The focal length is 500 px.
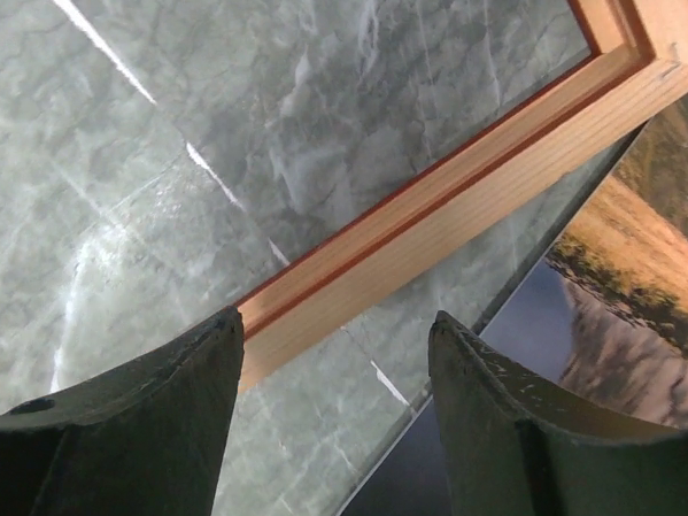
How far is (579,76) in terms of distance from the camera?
0.145m

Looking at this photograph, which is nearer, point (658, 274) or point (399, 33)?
point (399, 33)

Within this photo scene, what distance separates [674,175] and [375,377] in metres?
0.124

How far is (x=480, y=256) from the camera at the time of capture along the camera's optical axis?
171mm

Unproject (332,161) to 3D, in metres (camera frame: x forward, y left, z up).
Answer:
(0.157, 0.003, 0.030)

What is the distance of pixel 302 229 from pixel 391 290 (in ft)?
0.118

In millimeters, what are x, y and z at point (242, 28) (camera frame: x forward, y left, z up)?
(142, 29, 66)

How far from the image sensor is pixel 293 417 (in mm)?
188

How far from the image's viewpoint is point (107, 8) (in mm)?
139

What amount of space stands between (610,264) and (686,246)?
2.7cm

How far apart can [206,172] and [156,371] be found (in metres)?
0.078

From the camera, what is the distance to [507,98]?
153 millimetres

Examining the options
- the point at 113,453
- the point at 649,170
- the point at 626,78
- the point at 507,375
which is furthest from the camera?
the point at 649,170

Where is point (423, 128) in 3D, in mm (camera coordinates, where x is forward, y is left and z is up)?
(155, -25, 41)

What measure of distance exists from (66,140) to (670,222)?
197 mm

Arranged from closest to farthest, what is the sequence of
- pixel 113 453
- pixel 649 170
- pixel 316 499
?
pixel 113 453
pixel 649 170
pixel 316 499

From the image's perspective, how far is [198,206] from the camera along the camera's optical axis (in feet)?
0.522

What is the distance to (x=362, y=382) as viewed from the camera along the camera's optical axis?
18.5 cm

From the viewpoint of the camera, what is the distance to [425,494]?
0.200m

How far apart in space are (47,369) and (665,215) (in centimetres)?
22.0

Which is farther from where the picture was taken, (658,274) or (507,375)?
(658,274)

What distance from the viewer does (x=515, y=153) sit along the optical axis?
0.142 metres

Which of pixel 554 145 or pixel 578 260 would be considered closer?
pixel 554 145
